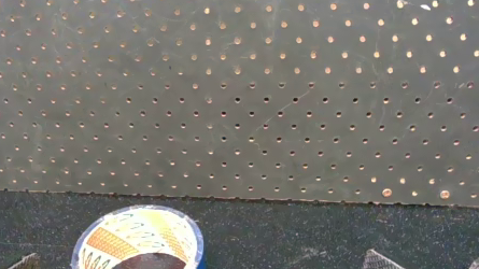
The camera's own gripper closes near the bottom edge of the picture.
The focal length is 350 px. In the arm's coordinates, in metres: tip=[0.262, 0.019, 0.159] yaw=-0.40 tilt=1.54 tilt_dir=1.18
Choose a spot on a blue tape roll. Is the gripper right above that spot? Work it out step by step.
Blue tape roll: at (141, 268)
Where the gripper would land: below the image
Gap right in the image ≈ -0.061 m
Gap up in the image ≈ 0.132 m
Image right, in the arm's axes = (cos(yaw), sin(yaw)) = (cos(-0.40), sin(-0.40)) = (0.921, -0.389)
Image up, in the arm's axes = (-sin(yaw), cos(yaw)) = (0.389, 0.921)
Move = gap right * image right + gap up * image up = -0.061 * (0.921, -0.389) + 0.132 * (0.389, 0.921) = (-0.005, 0.145) m
Goal = tip + move = (0.262, 0.019) + (-0.005, 0.145) = (0.257, 0.164) m
Length of the move = sqrt((-0.005)^2 + 0.145^2) = 0.145 m
Lined up (within 0.02 m)? 0.145 >= 0.02, so no
